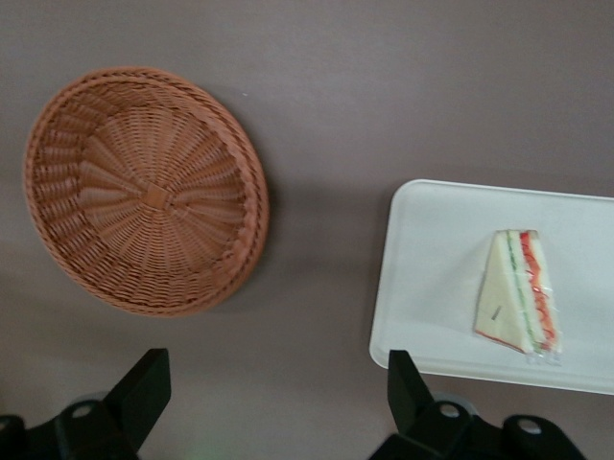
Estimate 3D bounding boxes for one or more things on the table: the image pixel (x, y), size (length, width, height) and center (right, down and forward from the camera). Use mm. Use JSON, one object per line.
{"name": "brown wicker basket", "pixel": [140, 184], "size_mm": [282, 280, 59], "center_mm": [-185, -38, 454]}

